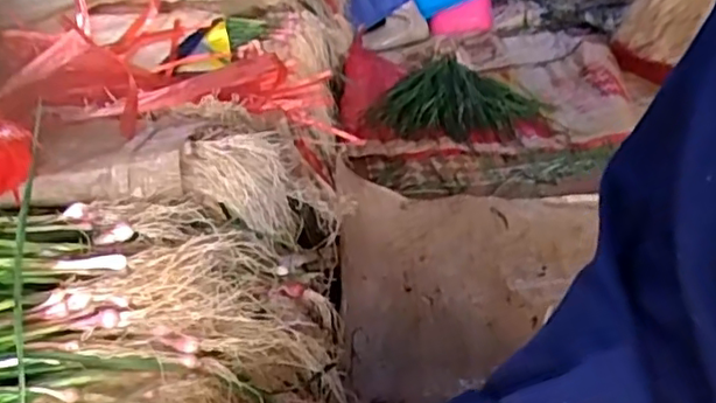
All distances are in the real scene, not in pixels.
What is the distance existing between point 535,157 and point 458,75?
42.1 centimetres

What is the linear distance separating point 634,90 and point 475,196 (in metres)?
0.661

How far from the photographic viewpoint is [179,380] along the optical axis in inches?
20.74

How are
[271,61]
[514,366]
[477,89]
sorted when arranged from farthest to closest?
[477,89] > [271,61] > [514,366]

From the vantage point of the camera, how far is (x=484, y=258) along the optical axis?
3.766 ft

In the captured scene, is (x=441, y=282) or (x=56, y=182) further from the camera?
(x=441, y=282)

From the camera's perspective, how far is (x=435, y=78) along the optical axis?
175.4 centimetres

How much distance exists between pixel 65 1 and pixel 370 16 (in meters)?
1.208

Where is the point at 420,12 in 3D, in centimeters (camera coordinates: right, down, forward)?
(19.7, -59.7, 220.8)

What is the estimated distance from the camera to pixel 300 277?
699mm

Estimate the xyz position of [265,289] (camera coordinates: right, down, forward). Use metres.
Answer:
(-0.092, 0.087, 0.681)

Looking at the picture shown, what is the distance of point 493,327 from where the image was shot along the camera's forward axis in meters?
0.993

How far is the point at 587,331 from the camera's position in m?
0.343

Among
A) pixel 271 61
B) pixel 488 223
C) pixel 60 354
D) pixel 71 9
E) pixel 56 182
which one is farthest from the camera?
pixel 488 223

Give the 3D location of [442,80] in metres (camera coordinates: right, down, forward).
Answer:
(0.214, -0.307, 1.767)

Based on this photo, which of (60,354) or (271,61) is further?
(271,61)

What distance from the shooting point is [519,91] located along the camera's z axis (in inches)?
69.86

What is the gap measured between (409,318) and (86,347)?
57.8 centimetres

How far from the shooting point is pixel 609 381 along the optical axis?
1.053 feet

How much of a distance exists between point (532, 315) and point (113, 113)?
63.9cm

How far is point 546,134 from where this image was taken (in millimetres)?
1591

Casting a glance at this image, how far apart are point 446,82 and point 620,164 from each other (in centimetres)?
143.9

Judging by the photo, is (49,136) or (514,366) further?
(49,136)
